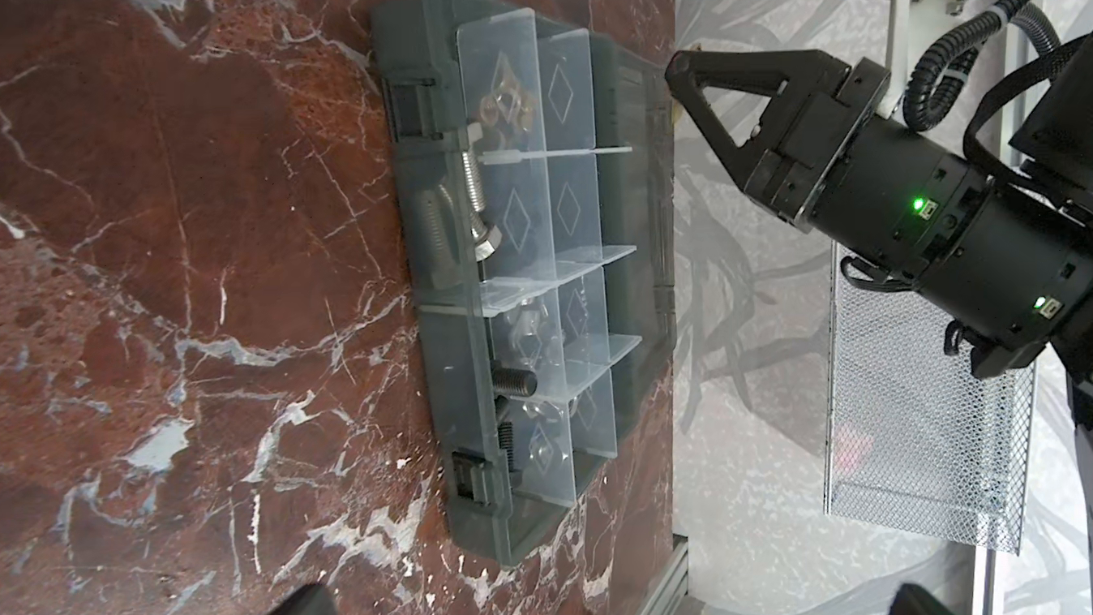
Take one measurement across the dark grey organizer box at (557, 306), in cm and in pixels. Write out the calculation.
Actual span ≈ 29.8 cm
Opposite edges: (509, 4), (586, 486)
Span in pixels = √((586 - 509)² + (486 - 4)²) = 488 px
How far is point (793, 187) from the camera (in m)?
0.235
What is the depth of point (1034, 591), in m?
0.617
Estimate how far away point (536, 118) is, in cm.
31.1
